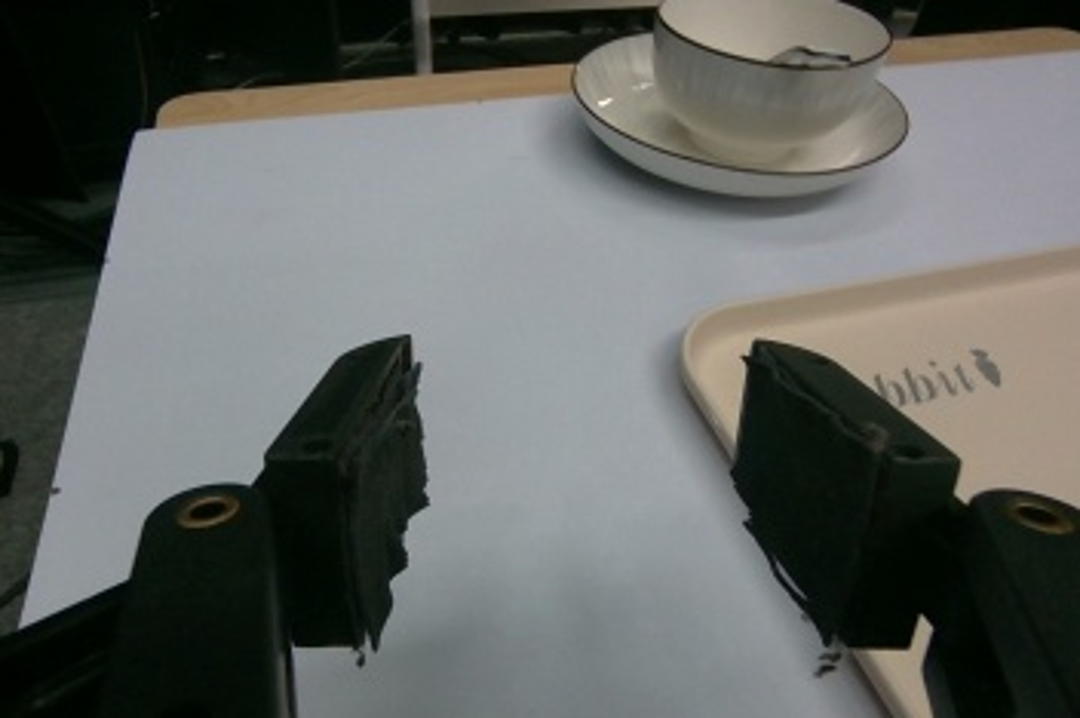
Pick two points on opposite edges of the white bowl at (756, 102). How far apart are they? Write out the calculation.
Physical size ≈ 10.0 cm
Edges: (658, 79), (875, 79)
Size in the image = 875 − 658 = 217 px
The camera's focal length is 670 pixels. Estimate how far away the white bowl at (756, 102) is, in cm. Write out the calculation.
Depth = focal length × physical size ÷ size in the image = 670 × 10.0 ÷ 217 = 30.9 cm
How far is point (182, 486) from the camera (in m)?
0.212
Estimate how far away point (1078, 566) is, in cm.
6.1
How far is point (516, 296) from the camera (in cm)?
28.6
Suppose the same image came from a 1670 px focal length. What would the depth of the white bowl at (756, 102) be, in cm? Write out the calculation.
Depth = focal length × physical size ÷ size in the image = 1670 × 10.0 ÷ 217 = 77.0 cm
